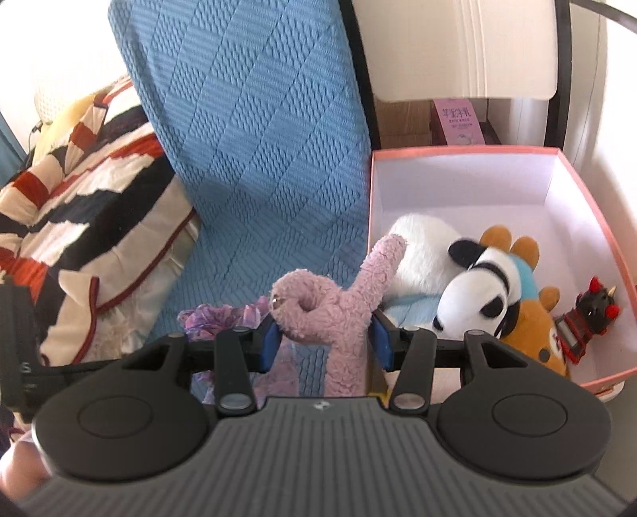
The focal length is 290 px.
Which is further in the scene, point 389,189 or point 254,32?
point 389,189

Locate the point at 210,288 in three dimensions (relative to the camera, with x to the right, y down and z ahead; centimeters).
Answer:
(-19.4, 5.4, 46.4)

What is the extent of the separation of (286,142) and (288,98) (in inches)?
2.72

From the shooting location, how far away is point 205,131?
40.3 centimetres

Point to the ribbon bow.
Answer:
[219, 315]

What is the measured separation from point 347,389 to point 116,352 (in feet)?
1.47

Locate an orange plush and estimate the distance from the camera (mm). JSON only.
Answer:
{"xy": [534, 325], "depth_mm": 216}

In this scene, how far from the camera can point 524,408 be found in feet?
0.16

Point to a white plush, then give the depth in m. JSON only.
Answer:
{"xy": [418, 247], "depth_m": 0.270}

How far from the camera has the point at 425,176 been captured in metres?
0.40

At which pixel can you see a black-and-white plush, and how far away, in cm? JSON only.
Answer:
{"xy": [477, 286], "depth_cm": 18.7}

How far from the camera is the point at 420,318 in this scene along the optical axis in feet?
0.79

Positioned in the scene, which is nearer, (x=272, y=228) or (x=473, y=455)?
(x=473, y=455)

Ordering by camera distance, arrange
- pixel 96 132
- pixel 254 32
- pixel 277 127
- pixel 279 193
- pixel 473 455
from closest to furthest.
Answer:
1. pixel 473 455
2. pixel 254 32
3. pixel 277 127
4. pixel 279 193
5. pixel 96 132

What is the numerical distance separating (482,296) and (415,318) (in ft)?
0.24

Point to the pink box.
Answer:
(597,222)

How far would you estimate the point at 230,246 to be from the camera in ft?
1.66

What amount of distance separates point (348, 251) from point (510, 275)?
26.0cm

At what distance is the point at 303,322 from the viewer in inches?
4.51

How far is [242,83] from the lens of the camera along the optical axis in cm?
33.4

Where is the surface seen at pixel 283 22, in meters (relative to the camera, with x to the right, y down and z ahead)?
(-0.050, -0.273, 0.262)

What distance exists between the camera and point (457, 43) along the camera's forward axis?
276 mm

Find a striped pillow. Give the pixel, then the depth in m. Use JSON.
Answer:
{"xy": [80, 207], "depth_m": 0.461}
